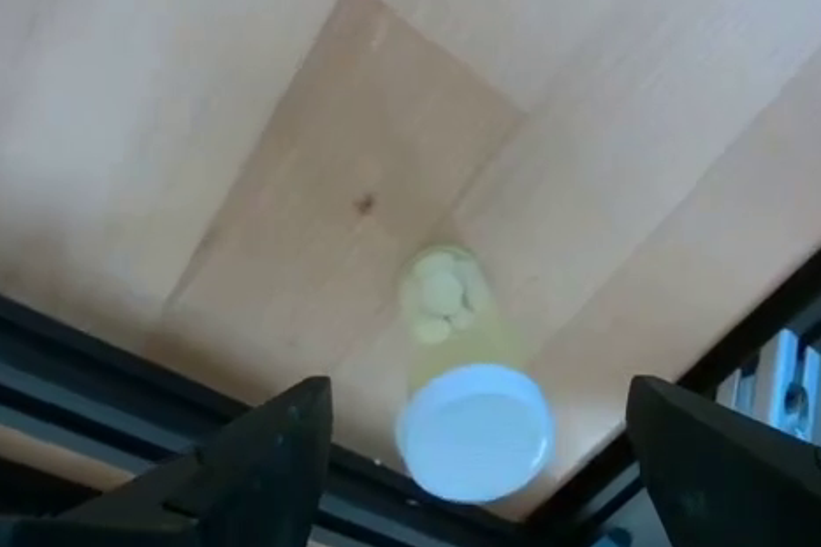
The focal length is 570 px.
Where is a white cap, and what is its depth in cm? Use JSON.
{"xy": [475, 426], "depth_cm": 9.9}
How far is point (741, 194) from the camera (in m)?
0.147
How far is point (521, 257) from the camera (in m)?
0.149
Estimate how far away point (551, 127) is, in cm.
13.2
